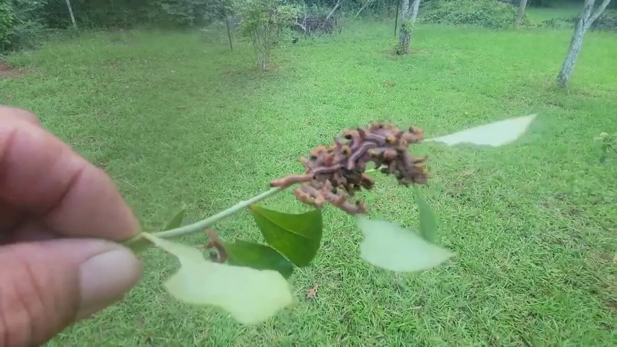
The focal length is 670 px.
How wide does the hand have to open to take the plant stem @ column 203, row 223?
0.3 cm.
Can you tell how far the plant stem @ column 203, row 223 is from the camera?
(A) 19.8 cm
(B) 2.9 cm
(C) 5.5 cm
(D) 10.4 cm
(A)
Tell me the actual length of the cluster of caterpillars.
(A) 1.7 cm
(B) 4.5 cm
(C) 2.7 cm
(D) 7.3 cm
(B)
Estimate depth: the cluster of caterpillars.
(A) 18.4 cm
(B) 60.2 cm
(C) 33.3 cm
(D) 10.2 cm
(A)
